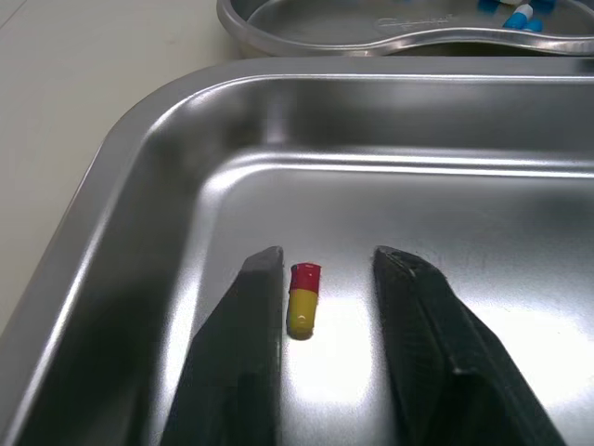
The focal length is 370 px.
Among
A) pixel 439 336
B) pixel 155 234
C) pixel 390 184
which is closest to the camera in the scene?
pixel 439 336

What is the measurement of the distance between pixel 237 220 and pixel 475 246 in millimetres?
72

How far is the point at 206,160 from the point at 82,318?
0.059 metres

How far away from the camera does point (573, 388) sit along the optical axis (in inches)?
3.35

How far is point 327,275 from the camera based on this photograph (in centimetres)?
10.5

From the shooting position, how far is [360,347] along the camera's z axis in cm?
9.3

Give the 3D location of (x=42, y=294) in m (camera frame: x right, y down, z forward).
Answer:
(-0.055, 0.015, 0.079)

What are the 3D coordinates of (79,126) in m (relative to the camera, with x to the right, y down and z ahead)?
(-0.090, -0.040, 0.150)

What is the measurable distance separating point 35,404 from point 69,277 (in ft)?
0.085

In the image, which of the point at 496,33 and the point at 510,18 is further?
the point at 510,18

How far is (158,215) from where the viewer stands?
102 mm

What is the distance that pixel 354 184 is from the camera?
0.122 metres

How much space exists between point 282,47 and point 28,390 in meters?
0.118

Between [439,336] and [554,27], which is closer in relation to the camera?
[439,336]

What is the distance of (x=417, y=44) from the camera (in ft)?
0.413

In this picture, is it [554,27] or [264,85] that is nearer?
[264,85]

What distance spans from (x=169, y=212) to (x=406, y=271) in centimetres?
6.8

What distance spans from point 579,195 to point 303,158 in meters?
0.090

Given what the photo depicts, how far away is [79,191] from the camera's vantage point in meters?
0.094

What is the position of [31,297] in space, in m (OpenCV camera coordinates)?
(-0.058, 0.016, 0.078)

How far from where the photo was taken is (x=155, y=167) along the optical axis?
4.09 inches

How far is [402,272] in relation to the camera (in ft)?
0.264

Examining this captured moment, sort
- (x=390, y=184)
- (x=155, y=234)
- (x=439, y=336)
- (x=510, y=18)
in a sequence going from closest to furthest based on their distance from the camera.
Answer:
(x=439, y=336) → (x=155, y=234) → (x=390, y=184) → (x=510, y=18)
